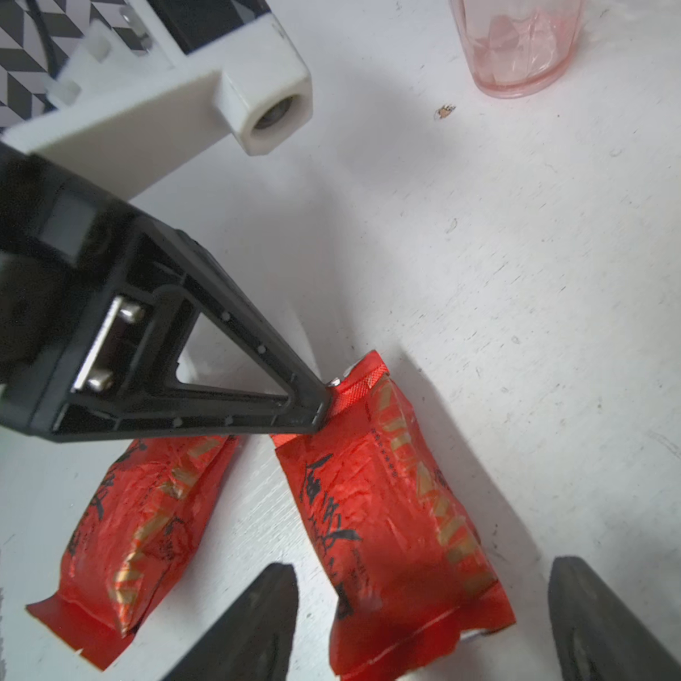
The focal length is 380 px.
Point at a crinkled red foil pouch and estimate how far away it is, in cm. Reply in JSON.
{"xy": [134, 542], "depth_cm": 14.1}
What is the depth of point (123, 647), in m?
0.137
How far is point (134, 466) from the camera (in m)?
0.157
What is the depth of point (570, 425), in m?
0.134
